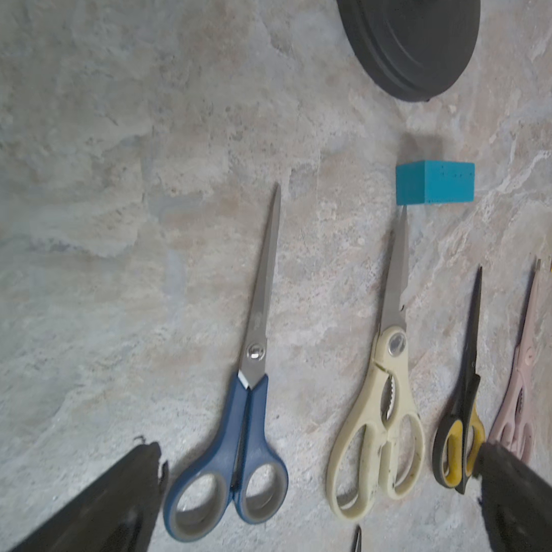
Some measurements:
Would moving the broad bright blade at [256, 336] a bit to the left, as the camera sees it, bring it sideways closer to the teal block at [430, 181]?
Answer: No.
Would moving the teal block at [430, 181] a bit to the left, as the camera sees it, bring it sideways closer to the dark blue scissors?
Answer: Yes.
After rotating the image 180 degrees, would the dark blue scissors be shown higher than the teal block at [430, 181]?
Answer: Yes.
